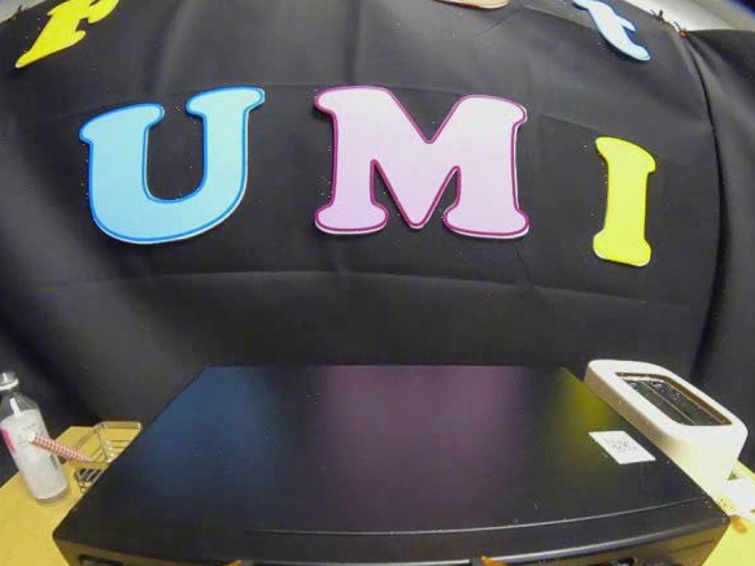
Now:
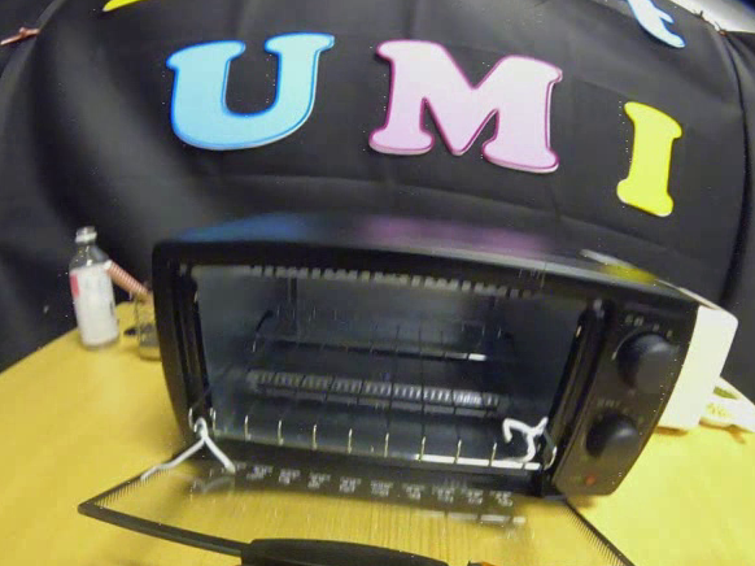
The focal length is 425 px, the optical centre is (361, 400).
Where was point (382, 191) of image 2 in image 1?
[333, 281]
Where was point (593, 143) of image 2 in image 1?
[564, 193]
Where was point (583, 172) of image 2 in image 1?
[555, 229]
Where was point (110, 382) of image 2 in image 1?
hidden
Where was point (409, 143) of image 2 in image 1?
[360, 220]
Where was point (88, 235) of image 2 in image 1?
[10, 383]
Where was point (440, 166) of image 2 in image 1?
[397, 245]
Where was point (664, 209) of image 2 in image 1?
[643, 258]
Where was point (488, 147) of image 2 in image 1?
[450, 215]
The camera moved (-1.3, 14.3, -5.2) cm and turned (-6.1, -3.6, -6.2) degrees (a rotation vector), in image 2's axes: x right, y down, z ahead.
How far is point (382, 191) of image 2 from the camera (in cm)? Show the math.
Same point in image 1: (333, 281)
Lens distortion: too large to triangulate
Depth ~ 67.6 cm
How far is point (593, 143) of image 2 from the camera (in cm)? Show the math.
Same point in image 1: (564, 193)
Lens distortion: too large to triangulate
Depth ~ 59.1 cm
